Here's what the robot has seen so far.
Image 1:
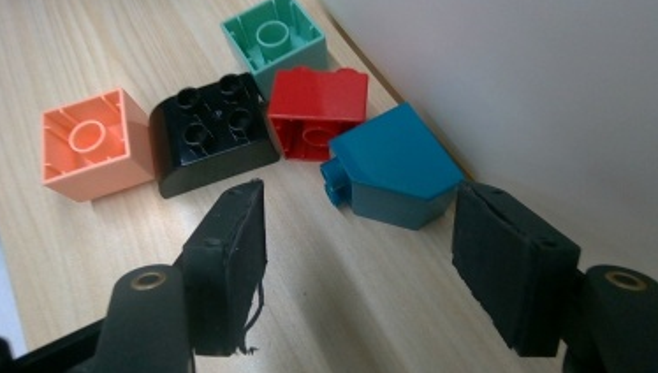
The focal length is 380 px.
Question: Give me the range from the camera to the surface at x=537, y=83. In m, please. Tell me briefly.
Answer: The surface at x=537, y=83 sits about 0.085 m away.

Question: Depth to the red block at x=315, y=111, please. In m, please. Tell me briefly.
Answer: 0.122 m or so.

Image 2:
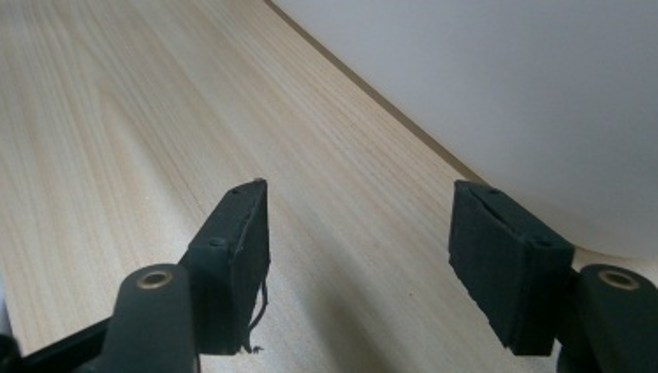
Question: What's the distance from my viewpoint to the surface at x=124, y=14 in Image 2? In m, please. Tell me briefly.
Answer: Depth: 0.219 m.

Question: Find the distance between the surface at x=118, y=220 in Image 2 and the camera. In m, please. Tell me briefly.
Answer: About 0.153 m.

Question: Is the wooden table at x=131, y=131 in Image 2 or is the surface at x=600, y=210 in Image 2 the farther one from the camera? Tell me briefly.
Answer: It would be the wooden table at x=131, y=131 in Image 2.

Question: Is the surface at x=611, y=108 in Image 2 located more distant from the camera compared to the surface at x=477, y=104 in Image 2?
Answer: No.

